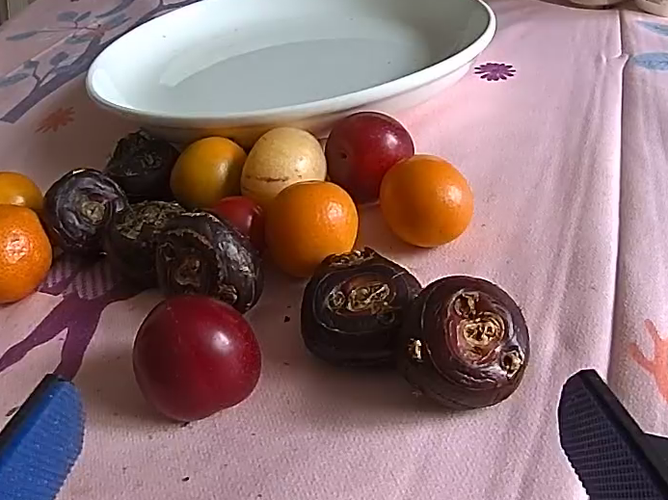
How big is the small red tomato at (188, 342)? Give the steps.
Real size ≈ 3.8 cm
Endpoints: (170, 298), (217, 411)
Apparent size = √((217 − 170)² + (411 − 298)²) = 122 px
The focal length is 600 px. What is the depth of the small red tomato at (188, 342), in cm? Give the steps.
Distance from the camera = focal length × real size ÷ apparent size = 600 × 3.8 ÷ 122 = 18.7 cm
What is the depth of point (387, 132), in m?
0.253
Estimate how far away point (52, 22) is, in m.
0.614
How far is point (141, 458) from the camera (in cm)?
17.1
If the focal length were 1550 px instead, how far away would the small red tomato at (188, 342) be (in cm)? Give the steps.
Distance from the camera = focal length × real size ÷ apparent size = 1550 × 3.8 ÷ 122 = 48.3 cm
